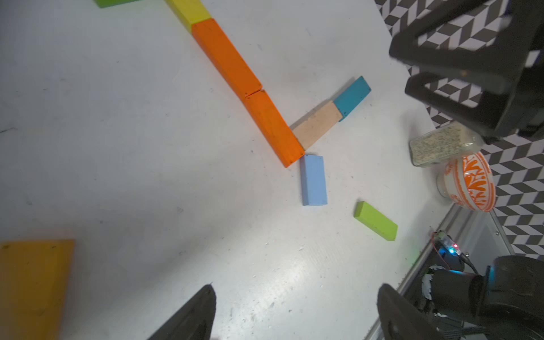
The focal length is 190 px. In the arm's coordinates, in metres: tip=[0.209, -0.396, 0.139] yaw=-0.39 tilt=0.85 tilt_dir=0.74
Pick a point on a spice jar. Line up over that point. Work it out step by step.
Spice jar: pixel (442, 145)
Spot straight below the gripper: (236, 262)
Error right in the image ~ 0.308 m
Error up in the image ~ 0.160 m
Image right, in the arm's axes = (cos(yaw), sin(yaw)) = (cos(-0.39), sin(-0.39)) = (0.925, -0.380)
Image up, in the arm's axes = (-sin(yaw), cos(yaw)) = (0.380, 0.925)
Move = error right * image right + error up * image up = 0.308 * (0.925, -0.380) + 0.160 * (0.380, 0.925) = (0.346, 0.031) m
New position = tip + move = (0.209, -0.396) + (0.346, 0.031) = (0.555, -0.365) m
Distance to move = sqrt(0.346**2 + 0.031**2) = 0.347 m
Already lined up (within 0.02 m)? 0.347 >= 0.02, so no
